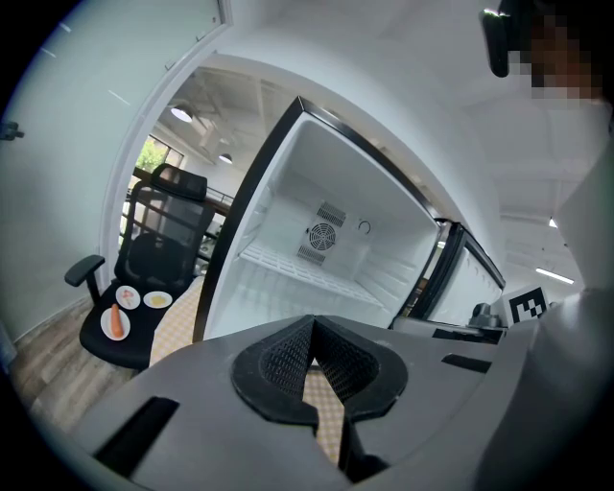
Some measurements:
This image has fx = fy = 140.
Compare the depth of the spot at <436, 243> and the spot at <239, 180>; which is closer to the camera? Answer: The spot at <436, 243>
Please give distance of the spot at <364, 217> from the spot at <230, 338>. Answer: Approximately 458 millimetres
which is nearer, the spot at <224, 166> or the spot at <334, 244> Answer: The spot at <334, 244>
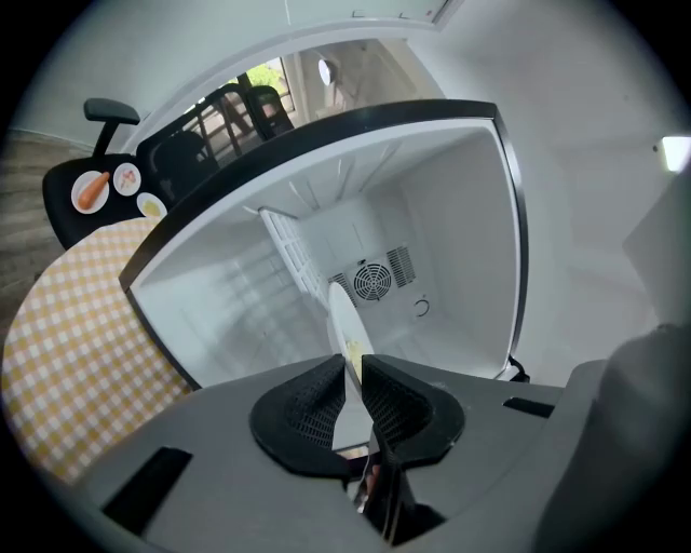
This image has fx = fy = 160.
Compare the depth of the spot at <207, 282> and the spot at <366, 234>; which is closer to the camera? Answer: The spot at <207, 282>
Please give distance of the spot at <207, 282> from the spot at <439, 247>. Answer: Approximately 402 millimetres
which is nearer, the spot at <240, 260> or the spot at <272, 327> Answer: The spot at <240, 260>
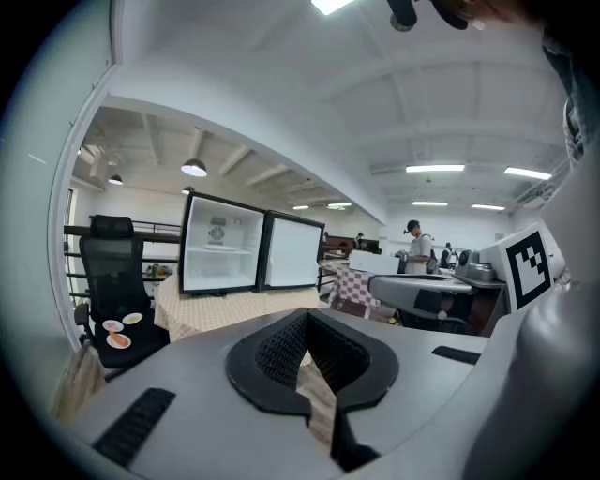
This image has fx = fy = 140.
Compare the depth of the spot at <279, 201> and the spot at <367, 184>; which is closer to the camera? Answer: The spot at <367, 184>
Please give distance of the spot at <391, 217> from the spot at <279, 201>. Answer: Approximately 4885 millimetres
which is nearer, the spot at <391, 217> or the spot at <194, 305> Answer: The spot at <194, 305>
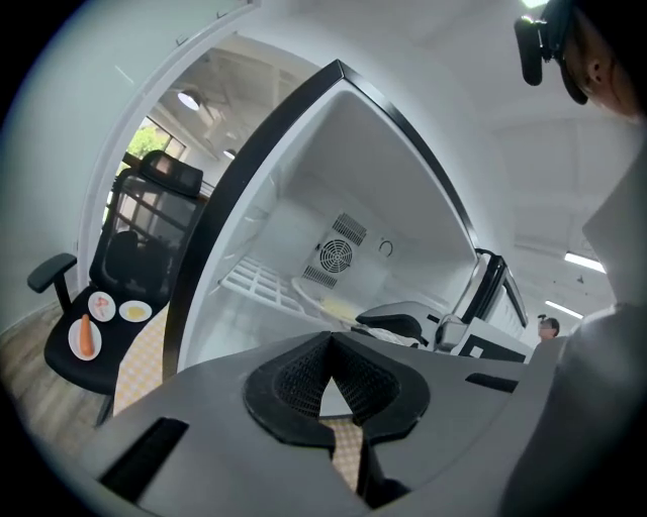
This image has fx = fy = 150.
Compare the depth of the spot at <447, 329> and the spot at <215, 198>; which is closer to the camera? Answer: The spot at <215, 198>
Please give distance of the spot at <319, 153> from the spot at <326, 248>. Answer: Approximately 194 millimetres
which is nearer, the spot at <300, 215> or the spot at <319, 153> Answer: The spot at <319, 153>
